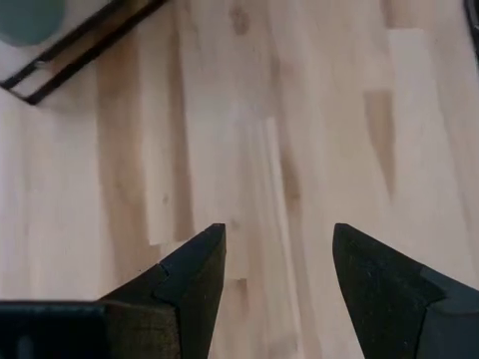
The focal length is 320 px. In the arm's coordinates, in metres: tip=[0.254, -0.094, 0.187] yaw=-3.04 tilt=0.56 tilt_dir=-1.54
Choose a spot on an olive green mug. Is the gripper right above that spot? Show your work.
Olive green mug: at (23, 21)
Spot straight below the gripper: (258, 247)
Gap right in the image ≈ -0.190 m
Gap up in the image ≈ 0.177 m
Image right, in the arm's axes = (cos(yaw), sin(yaw)) = (cos(-3.04), sin(-3.04)) = (-0.995, -0.101)
Image up, in the arm's axes = (-sin(yaw), cos(yaw)) = (0.101, -0.995)
Move = gap right × image right + gap up × image up = -0.190 × (-0.995, -0.101) + 0.177 × (0.101, -0.995) = (0.207, -0.157) m
Goal = tip + move = (0.254, -0.094) + (0.207, -0.157) = (0.461, -0.251) m
Length of the move = √(0.207² + (-0.157)²) = 0.260 m
Lined up (within 0.02 m)? 0.260 ≥ 0.02, so no
